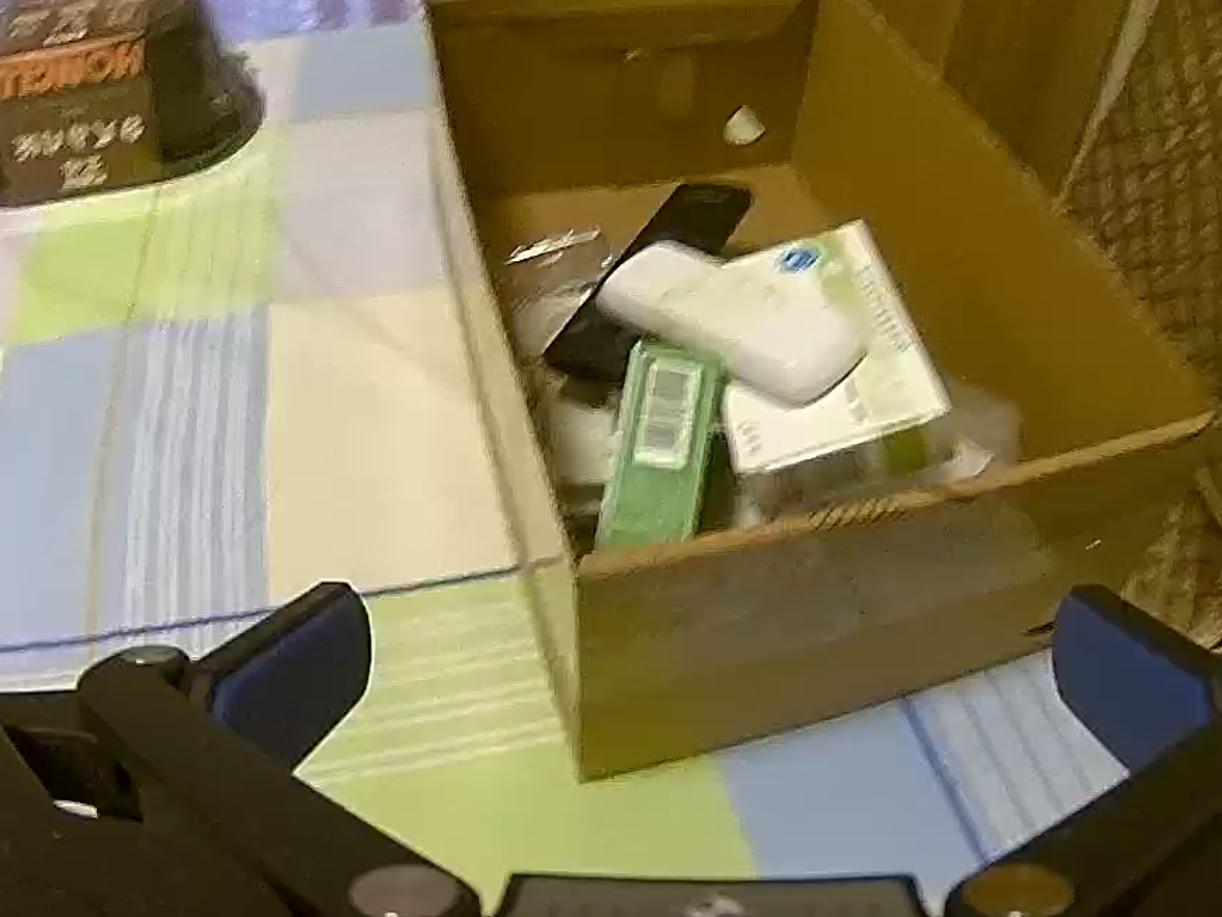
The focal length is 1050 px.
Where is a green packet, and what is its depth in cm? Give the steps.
Pixel: (670, 396)
Edges: (614, 442), (707, 459)
Size in pixels = sqrt((707 - 614)**2 + (459 - 442)**2) = 95 px
True size ~ 3.1 cm
Depth = focal length * true size / size in pixels = 1050 * 3.1 / 95 = 34.3 cm
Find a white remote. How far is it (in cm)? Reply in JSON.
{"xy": [764, 326], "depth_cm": 36.5}
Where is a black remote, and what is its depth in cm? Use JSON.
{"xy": [694, 205], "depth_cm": 49.1}
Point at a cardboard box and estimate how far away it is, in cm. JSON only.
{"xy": [585, 99], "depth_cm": 53.1}
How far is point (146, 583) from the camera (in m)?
0.361
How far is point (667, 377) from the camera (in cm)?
35.5
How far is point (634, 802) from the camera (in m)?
0.327
